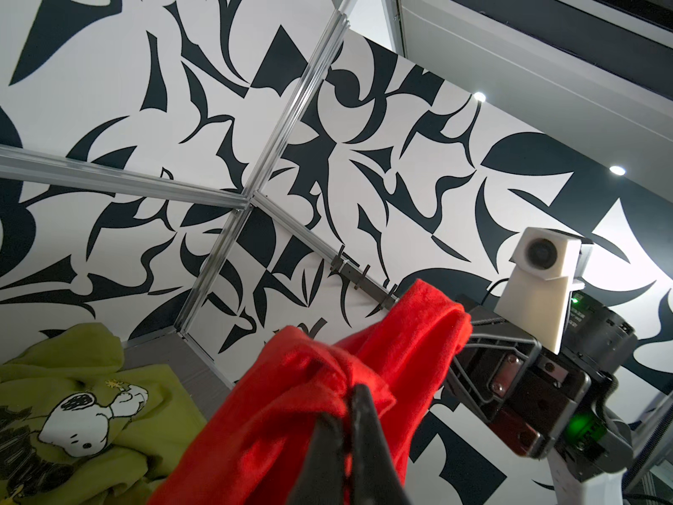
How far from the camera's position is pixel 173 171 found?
59.6 cm

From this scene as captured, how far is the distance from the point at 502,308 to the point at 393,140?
0.56 metres

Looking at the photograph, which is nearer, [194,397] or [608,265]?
[608,265]

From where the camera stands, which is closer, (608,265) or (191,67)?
(191,67)

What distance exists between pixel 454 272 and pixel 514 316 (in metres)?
0.46

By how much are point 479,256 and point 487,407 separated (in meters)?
0.51

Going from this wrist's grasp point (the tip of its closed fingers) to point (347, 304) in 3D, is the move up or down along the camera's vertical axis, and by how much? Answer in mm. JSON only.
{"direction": "down", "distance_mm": 80}

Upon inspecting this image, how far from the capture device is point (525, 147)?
1.997ft

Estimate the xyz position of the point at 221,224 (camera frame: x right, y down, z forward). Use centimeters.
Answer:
(-32.8, -7.6, 81.9)

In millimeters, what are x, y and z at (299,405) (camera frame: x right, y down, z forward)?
(-11, 43, 88)

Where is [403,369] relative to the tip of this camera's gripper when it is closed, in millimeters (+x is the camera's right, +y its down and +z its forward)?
(33, 9, 53)

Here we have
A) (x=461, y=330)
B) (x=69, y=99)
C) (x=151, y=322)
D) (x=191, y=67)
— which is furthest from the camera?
(x=151, y=322)

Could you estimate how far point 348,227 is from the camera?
744mm

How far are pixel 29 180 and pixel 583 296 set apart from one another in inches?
26.81

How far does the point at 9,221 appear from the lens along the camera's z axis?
0.43 m

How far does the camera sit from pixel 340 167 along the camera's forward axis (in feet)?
2.45

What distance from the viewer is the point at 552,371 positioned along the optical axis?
0.19 m

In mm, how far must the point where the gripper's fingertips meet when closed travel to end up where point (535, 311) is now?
186

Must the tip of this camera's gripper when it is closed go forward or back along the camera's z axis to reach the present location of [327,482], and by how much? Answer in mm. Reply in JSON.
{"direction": "back", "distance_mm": 36}

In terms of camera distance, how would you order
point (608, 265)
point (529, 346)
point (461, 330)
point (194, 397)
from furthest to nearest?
1. point (194, 397)
2. point (608, 265)
3. point (529, 346)
4. point (461, 330)

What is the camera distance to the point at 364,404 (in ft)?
0.27

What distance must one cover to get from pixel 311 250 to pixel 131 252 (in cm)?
41.0

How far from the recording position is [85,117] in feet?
1.41

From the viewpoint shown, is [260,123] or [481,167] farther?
[260,123]

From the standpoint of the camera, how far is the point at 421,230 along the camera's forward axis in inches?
26.96

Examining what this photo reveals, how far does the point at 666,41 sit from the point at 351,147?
2174 mm

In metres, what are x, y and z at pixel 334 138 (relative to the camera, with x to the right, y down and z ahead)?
(-0.003, -0.289, 0.750)
